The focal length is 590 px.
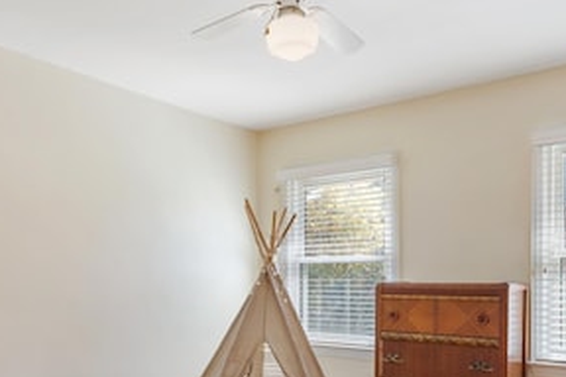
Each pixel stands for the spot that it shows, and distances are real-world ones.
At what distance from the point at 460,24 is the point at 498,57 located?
0.55 metres

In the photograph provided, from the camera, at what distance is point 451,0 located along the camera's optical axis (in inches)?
113

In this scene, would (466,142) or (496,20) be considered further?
(466,142)

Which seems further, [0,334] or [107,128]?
[107,128]

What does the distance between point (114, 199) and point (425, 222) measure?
82.1 inches

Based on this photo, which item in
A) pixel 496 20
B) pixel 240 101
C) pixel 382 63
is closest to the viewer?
pixel 496 20

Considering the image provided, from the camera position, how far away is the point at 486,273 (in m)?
3.78

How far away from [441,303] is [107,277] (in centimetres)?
209

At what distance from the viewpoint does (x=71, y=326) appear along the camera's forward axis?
11.5 feet

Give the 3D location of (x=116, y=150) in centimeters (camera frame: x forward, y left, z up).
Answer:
(394, 109, 23)

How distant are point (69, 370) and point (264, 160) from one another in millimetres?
2376

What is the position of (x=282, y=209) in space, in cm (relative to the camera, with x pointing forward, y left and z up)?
(487, 1, -19)

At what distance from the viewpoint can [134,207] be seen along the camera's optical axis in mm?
4007

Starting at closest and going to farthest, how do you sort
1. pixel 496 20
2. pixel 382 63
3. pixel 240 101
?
1. pixel 496 20
2. pixel 382 63
3. pixel 240 101

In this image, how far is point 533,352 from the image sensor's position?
3528 mm

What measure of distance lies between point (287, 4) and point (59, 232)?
196 cm

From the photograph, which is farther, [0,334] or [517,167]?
[517,167]

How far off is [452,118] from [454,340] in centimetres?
151

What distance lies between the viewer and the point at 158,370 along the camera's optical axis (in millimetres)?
4004

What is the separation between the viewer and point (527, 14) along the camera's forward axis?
118 inches

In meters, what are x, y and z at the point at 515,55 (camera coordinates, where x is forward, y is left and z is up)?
(3.51, -1.31, 0.72)

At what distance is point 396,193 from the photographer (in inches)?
167

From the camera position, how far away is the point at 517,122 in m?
3.78
